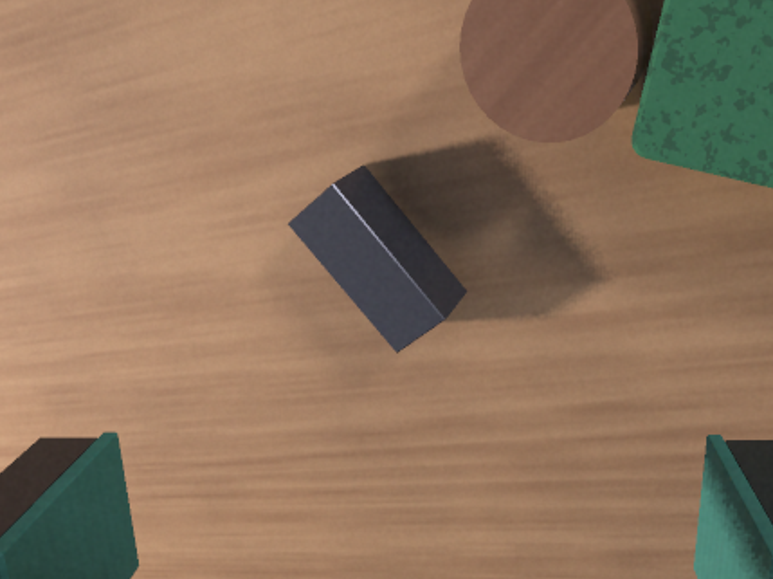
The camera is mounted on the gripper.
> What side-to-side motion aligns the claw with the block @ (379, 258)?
0.6 inches left.
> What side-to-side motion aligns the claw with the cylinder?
0.9 inches right.
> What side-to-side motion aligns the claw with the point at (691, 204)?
2.2 inches right.
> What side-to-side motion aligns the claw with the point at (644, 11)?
1.6 inches right.
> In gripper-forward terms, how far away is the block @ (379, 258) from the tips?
Roughly 3.0 inches.
